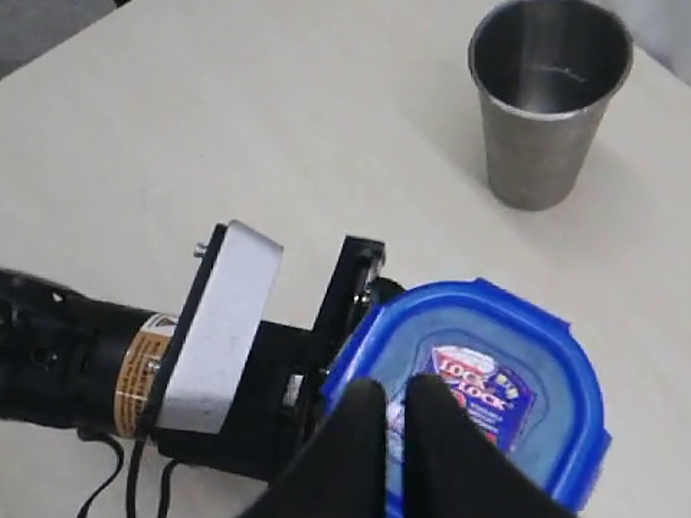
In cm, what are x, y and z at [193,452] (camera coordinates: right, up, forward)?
(-5.8, -7.4, 27.5)

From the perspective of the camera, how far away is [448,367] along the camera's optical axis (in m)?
0.234

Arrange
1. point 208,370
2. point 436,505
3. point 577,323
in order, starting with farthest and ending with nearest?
point 577,323
point 208,370
point 436,505

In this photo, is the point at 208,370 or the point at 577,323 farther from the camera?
the point at 577,323

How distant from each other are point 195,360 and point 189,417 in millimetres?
21

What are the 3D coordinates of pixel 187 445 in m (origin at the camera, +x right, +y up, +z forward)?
(-0.060, -0.071, 0.273)

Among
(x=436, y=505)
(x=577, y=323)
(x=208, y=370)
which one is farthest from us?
(x=577, y=323)

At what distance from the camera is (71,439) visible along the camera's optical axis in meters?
0.462

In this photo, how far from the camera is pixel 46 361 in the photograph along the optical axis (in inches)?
10.85

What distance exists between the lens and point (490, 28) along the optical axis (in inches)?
15.54

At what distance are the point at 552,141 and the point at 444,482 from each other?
1.095 ft

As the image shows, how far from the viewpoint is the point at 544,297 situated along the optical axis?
1.469 feet

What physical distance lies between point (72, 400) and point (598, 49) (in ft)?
1.048

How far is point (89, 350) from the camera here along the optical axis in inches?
10.96

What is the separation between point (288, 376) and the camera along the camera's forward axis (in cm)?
27.3

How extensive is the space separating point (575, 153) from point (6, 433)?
39.7cm

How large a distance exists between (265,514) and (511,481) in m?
0.028

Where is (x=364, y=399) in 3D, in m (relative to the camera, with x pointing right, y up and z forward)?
(0.003, -0.021, 0.105)

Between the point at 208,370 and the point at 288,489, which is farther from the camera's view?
the point at 208,370

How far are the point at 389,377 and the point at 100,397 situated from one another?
4.59 inches

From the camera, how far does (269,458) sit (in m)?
0.270

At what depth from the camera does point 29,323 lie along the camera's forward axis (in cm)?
27.6
